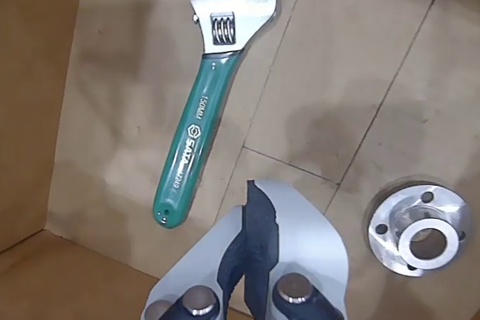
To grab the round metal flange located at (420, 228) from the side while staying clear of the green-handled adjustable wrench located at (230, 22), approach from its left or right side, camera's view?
Right
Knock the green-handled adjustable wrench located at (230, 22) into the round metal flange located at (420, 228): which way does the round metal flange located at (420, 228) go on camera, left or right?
Right
